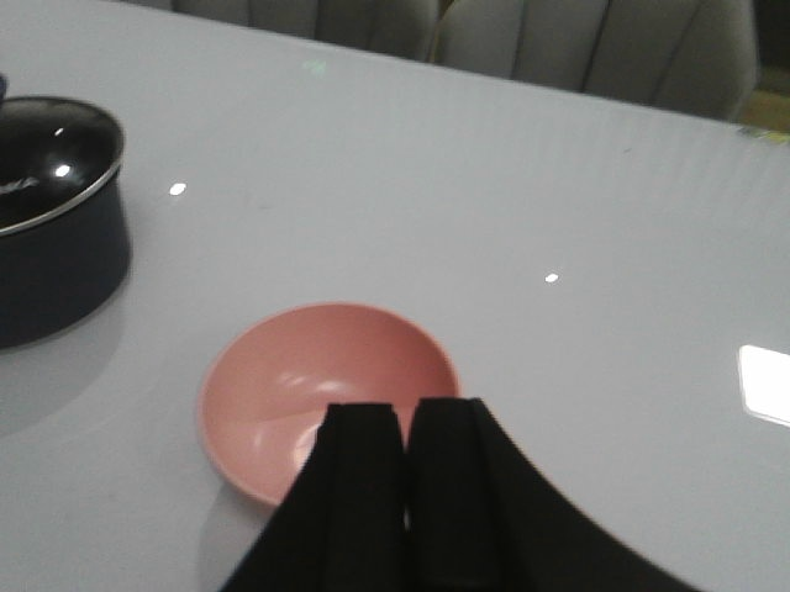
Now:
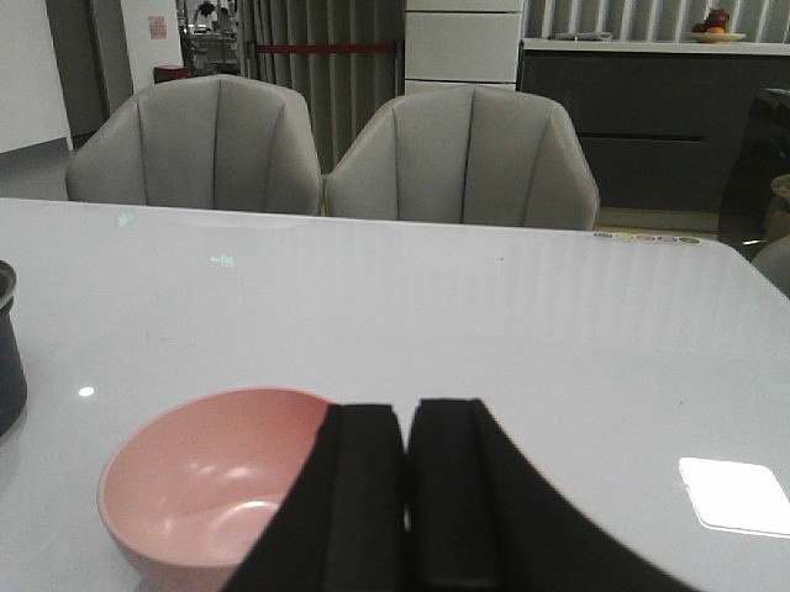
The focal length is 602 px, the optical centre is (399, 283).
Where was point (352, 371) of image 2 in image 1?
[444, 277]
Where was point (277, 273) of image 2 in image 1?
[375, 137]
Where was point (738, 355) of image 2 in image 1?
out of view
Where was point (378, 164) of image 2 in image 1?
[500, 0]
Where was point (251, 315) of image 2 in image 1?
[345, 189]
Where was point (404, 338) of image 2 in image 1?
[503, 243]
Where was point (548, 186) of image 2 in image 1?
[697, 53]
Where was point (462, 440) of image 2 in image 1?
on the gripper
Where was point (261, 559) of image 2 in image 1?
on the gripper
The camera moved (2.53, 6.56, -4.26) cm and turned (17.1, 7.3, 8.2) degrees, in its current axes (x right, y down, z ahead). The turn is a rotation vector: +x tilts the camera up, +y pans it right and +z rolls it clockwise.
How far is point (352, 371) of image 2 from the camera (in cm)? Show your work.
Same point in image 1: (444, 277)
Lens distortion: small
Corrected for the turn = (444, 277) rotated by (-17.1, -7.3, -8.2) degrees = (379, 460)
Parallax in y = 460 - 371 = 89 px
Pixels from centre = 460 - 283 = 177 px
Depth = (focal length * move down - pixels from centre * move ahead) / parallax = (602 * 6.56 - 177 * (-4.26)) / 89 = (3949.12 - (-754.02)) / 89 = 4703.14 / 89 = 52.8 cm
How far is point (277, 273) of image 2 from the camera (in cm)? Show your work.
Same point in image 1: (375, 137)
Lens distortion: small
Corrected for the turn = (375, 137) rotated by (-17.1, -7.3, -8.2) degrees = (291, 329)
Parallax in y = 329 - 273 = 56 px
Pixels from centre = 329 - 283 = 46 px
Depth = (focal length * move down - pixels from centre * move ahead) / parallax = (602 * 6.56 - 46 * (-4.26)) / 56 = (3949.12 - (-195.96)) / 56 = 4145.08 / 56 = 74.0 cm
